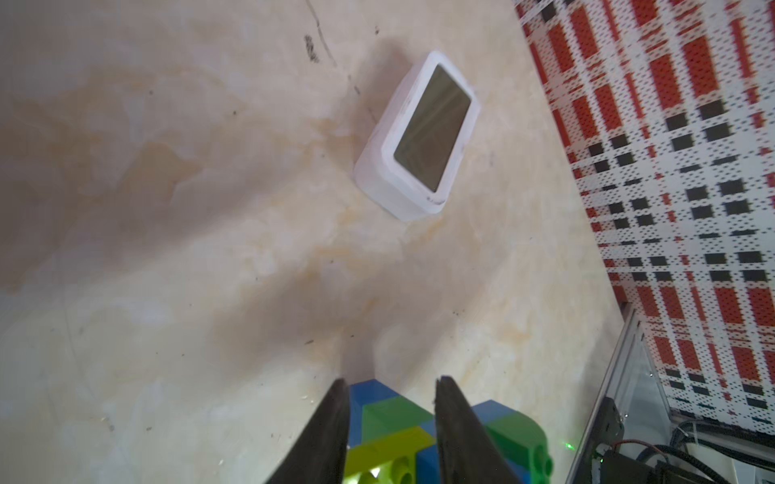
I want to know the distance between the gripper fingertips and the white clock.
=> roughly 188 millimeters
